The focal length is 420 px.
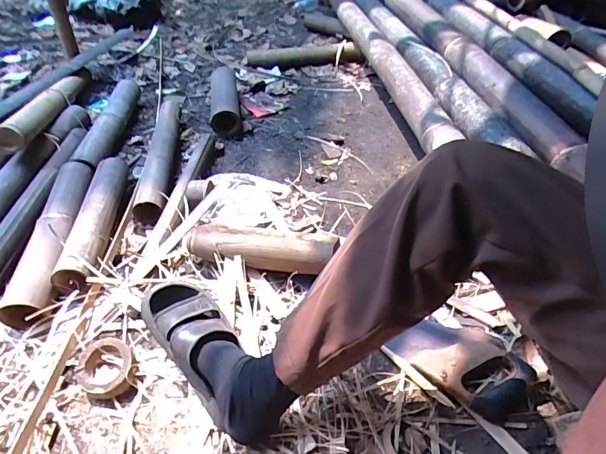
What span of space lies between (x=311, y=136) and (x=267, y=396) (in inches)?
31.56

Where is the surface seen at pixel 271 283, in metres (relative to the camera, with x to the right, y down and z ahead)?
(-0.059, 0.107, 0.791)

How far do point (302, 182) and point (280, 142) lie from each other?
0.633ft

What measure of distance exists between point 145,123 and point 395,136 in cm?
76.9

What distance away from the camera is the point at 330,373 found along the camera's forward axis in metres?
0.533

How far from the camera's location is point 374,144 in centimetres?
113.9

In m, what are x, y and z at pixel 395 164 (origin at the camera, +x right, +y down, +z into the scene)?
(0.232, -0.157, 1.062)

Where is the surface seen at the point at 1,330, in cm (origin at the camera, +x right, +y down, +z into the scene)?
(-54.1, 18.5, 75.4)

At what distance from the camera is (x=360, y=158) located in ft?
3.636

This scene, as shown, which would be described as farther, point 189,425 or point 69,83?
point 69,83

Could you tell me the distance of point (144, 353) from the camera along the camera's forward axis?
28.37 inches

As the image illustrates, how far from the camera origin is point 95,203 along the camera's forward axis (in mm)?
909

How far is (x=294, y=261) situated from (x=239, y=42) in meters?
1.451

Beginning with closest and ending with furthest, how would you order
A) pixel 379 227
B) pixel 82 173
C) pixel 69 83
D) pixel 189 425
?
pixel 379 227, pixel 189 425, pixel 82 173, pixel 69 83

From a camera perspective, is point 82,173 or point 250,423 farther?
point 82,173

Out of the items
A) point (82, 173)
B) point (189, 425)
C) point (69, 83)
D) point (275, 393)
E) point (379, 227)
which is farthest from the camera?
point (69, 83)

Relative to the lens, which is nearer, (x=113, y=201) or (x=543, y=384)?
(x=543, y=384)

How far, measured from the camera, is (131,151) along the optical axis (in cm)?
119.1

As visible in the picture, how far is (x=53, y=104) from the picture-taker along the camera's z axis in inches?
47.24

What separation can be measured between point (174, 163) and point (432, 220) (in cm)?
83.9

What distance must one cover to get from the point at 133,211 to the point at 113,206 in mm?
44

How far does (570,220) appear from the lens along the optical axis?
40.4cm

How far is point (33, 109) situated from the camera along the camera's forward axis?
1.108 m
